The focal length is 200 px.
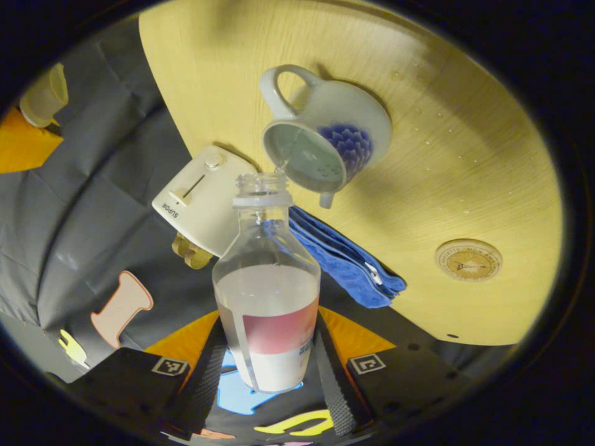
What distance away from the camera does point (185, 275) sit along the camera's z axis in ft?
1.345

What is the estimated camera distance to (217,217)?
0.276 metres

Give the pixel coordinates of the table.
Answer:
(457, 186)

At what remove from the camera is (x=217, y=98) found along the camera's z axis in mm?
199

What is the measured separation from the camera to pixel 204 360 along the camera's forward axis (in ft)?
0.208

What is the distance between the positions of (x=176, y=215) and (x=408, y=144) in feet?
0.987

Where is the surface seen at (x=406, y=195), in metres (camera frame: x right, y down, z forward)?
(0.122, -0.035, 0.194)

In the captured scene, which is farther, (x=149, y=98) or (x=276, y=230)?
(x=149, y=98)

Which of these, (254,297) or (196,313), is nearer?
(254,297)

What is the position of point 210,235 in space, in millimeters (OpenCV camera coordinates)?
(-126, 21, 267)

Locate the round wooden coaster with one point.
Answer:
[468, 259]

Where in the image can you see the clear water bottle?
(267, 290)

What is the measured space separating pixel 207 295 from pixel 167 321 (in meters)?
0.146

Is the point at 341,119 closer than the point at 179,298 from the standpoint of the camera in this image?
Yes

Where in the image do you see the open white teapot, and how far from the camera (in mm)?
(331, 136), 100 mm

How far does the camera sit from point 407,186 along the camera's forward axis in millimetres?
183

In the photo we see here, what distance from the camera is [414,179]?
17.0 cm

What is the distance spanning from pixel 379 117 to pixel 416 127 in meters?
0.038

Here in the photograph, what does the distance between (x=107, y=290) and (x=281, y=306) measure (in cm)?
58.2

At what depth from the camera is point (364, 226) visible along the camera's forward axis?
290 millimetres

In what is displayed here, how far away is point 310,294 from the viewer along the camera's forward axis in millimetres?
96
